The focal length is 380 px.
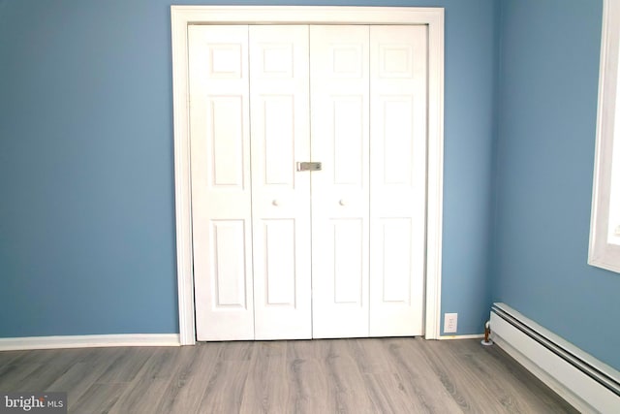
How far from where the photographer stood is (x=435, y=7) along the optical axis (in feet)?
8.20

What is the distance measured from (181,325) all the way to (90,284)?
2.19 feet

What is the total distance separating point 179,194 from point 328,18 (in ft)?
4.94

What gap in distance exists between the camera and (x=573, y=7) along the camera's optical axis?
189cm

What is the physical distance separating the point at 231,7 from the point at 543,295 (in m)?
2.55

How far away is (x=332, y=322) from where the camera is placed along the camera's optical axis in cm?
263

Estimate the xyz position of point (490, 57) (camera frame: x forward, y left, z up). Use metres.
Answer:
(2.54, -1.21, 1.00)

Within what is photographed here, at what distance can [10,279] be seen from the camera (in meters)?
2.54

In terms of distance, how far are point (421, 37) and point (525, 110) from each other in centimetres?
81

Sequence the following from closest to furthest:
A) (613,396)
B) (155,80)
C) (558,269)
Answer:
(613,396), (558,269), (155,80)

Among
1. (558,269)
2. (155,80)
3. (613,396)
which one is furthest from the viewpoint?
(155,80)

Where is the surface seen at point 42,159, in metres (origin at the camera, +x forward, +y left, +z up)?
(2.50, 1.76, 0.31)

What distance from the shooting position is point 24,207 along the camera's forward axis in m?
2.52

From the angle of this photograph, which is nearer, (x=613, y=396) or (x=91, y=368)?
(x=613, y=396)

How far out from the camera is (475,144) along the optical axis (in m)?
2.57

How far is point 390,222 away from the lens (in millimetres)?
2613

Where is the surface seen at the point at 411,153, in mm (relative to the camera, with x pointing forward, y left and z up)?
(2582, -686, 361)

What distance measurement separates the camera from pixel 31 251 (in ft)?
8.32

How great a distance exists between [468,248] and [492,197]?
0.39 metres

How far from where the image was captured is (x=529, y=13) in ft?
7.35

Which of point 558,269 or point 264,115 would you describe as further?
point 264,115

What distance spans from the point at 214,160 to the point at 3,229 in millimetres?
1463
